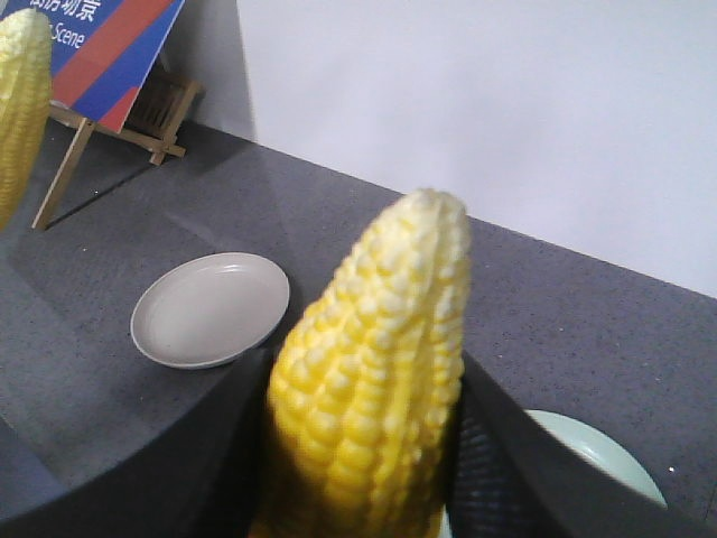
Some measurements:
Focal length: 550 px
**Question:** Distance from the spot at pixel (47, 34) to the spot at pixel (585, 423)? Answer in m. Tell me briefly.
**Answer:** About 0.552 m, straight-line.

**Question:** Of the spot at pixel (221, 150) and the spot at pixel (47, 34), which lies nearer to the camera? Answer in a sentence.
**Answer:** The spot at pixel (47, 34) is closer.

**Question:** Which is closer to where the photo was taken from, the spot at pixel (585, 423) or the spot at pixel (42, 67)? Answer in a sentence.
**Answer:** It looks like the spot at pixel (42, 67) is nearer.

